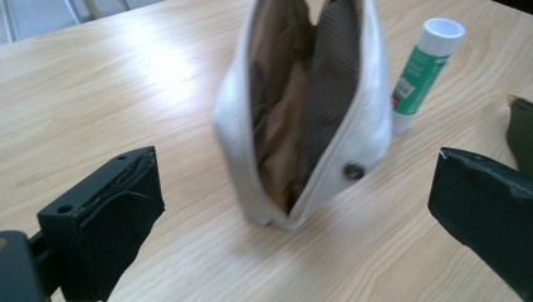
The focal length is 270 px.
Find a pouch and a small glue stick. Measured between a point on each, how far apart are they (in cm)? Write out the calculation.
Pouch: at (326, 112), depth ≈ 14.7 cm
Small glue stick: at (443, 32), depth ≈ 18.0 cm
Gap across the image ≈ 10.3 cm
Depth gap = 18.0 - 14.7 = 3.3 cm
Straight-line distance = √(gap across the image² + depth gap²) = √(10.3² + 3.3²) = 10.8 cm
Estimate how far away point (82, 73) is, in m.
0.305
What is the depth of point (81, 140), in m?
0.244
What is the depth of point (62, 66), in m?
0.314
